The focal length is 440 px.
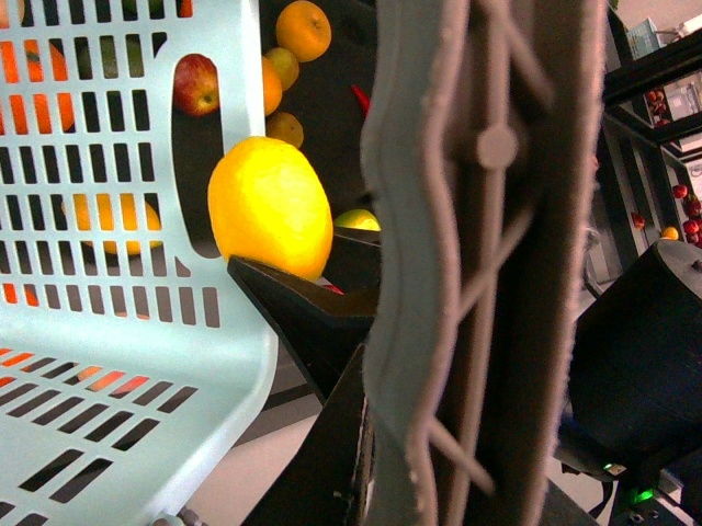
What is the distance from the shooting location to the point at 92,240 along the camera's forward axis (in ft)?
0.785

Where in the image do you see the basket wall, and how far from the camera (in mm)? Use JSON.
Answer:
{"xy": [122, 275], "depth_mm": 243}

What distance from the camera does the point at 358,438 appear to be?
6.9 centimetres

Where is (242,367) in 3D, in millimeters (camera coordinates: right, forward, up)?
(-56, 230, -52)

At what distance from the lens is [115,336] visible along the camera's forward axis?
0.834 ft

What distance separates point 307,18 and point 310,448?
0.666 m

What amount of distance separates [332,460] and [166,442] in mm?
158

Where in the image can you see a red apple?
(195, 83)

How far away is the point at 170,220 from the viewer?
0.238 m

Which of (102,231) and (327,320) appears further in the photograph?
(102,231)

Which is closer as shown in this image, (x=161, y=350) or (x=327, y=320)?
(x=327, y=320)

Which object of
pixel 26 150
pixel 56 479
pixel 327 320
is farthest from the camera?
pixel 26 150

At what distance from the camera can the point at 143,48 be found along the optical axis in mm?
210

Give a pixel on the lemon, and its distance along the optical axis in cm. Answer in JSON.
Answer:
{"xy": [271, 207], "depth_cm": 15.1}

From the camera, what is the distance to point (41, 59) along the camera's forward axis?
0.222 m

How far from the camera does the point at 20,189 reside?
24.5 centimetres

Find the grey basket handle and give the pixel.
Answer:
(472,275)

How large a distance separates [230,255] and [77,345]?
0.173 m

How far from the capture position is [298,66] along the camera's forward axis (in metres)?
0.638

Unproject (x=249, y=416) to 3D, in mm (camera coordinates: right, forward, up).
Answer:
(-50, 217, -74)

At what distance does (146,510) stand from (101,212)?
0.514ft
